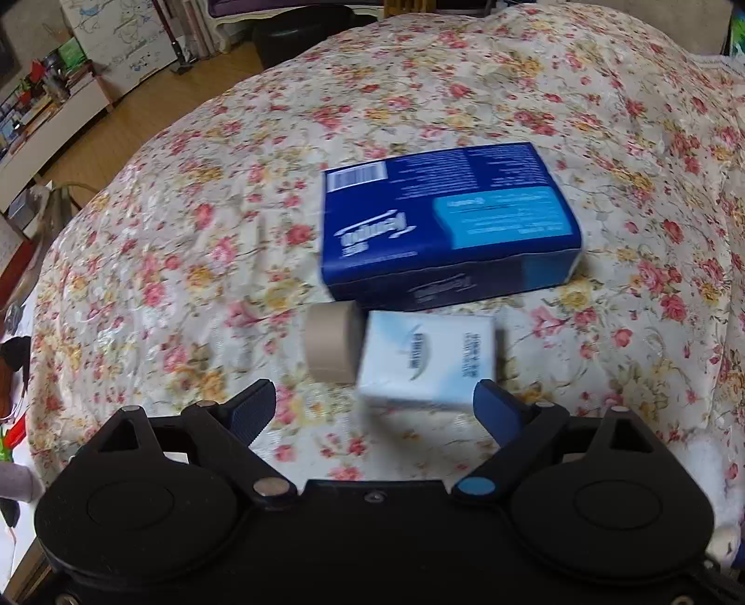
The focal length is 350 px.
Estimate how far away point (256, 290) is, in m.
0.248
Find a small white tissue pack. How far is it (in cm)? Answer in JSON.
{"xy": [429, 358], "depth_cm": 17.5}
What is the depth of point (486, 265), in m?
0.185
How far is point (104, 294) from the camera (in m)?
0.284
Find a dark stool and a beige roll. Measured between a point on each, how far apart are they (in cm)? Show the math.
Dark stool: at (289, 36), depth ≈ 85.1 cm
Beige roll: at (328, 347), depth ≈ 18.1 cm
Difference in the image plane ≈ 91.8 cm
Depth difference = 85.1 - 18.1 = 67.0 cm
Total distance = √(difference in the image plane² + depth difference²) = √(91.8² + 67.0²) = 113.6 cm
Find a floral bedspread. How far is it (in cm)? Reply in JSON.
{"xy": [465, 84], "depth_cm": 33.1}
